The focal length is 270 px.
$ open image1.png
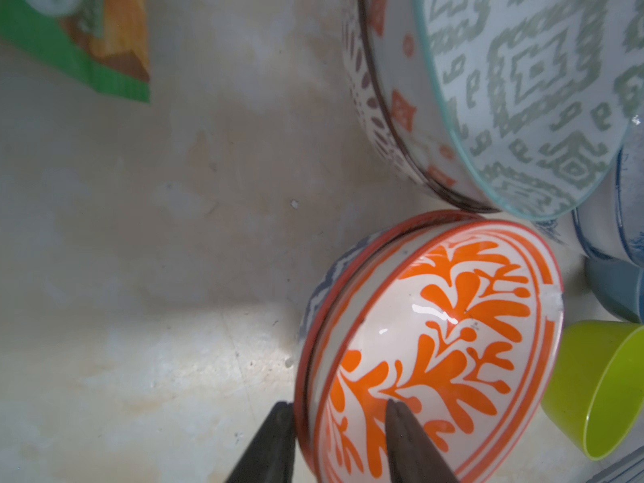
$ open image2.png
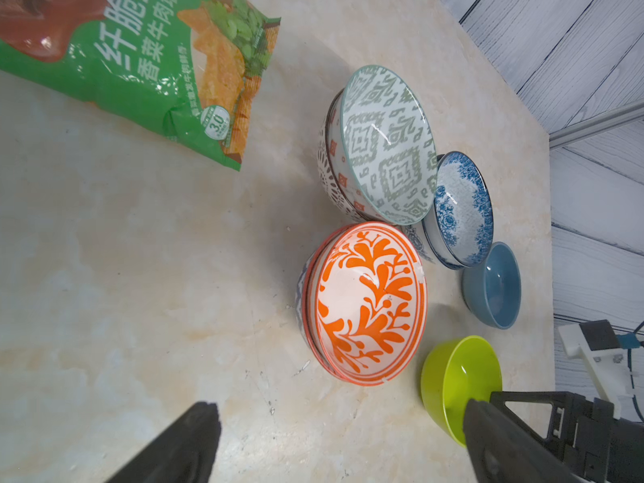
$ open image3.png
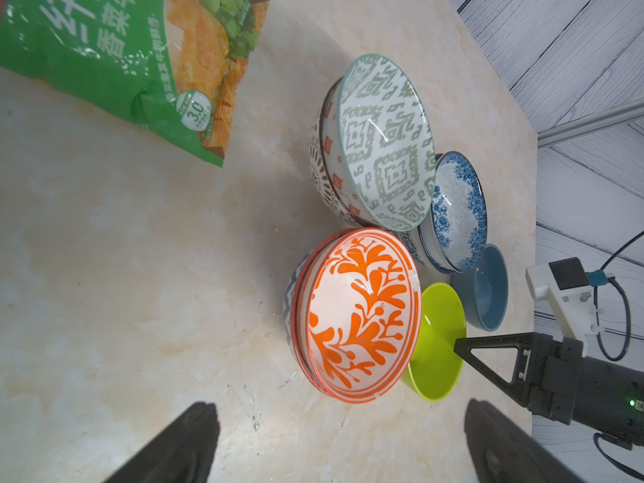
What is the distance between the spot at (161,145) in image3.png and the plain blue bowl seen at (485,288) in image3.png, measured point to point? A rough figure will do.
Around 0.44 m.
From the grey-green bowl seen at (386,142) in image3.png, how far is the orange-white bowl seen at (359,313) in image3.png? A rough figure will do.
Around 0.15 m.
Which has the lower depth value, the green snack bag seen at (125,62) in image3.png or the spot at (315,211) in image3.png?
The green snack bag seen at (125,62) in image3.png.
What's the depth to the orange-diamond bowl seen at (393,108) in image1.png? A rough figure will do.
Around 0.08 m.
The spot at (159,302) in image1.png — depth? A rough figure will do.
Around 0.12 m.
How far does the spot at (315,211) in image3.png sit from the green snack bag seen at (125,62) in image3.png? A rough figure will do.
Around 0.15 m.
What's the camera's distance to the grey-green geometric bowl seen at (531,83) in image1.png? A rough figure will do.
Around 0.12 m.
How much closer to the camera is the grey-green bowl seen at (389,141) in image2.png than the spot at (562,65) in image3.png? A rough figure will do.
0.27 m.
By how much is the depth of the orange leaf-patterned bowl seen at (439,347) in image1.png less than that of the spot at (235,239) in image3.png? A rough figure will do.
0.06 m.
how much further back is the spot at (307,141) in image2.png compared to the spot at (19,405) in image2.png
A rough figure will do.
Around 0.12 m.
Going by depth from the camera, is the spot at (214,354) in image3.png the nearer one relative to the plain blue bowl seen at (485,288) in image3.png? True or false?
True.
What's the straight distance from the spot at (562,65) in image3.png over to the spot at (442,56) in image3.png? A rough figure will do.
Around 0.33 m.
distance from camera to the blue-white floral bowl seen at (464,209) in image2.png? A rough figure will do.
Around 0.32 m.
